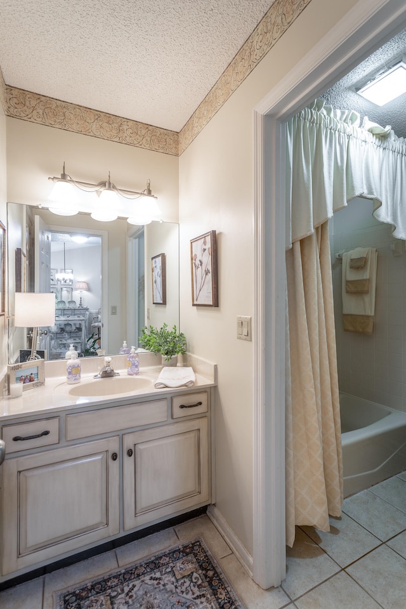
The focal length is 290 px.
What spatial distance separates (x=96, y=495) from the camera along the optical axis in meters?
1.46

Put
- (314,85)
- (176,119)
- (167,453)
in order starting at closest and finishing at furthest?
1. (314,85)
2. (167,453)
3. (176,119)

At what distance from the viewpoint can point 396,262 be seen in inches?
94.6

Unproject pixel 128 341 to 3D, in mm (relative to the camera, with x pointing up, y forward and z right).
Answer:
(-265, 2084, -533)

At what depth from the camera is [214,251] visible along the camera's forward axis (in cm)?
170

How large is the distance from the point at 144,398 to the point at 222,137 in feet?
4.96

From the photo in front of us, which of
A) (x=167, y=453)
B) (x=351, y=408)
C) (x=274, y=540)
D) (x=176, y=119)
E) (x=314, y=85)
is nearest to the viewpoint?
(x=314, y=85)

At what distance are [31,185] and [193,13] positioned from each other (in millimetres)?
1241

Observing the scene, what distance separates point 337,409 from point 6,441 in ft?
5.52

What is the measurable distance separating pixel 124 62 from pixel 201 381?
1.79 meters

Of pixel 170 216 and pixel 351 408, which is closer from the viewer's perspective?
pixel 170 216

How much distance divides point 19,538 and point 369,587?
1.59 meters

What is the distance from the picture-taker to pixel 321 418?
63.2 inches

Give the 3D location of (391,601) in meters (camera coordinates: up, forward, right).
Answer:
(-1.28, 1.26, 0.82)

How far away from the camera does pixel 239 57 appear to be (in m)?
1.46

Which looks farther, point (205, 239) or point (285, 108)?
point (205, 239)

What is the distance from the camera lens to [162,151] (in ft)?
7.04

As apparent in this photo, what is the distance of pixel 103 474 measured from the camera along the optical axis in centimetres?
147

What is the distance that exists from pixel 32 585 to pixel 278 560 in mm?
1142

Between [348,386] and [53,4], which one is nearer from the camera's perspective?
[53,4]

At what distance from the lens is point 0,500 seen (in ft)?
4.18

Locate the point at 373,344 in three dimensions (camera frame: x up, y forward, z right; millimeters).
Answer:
(-357, 2578, 1513)

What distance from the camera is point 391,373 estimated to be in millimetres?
2457
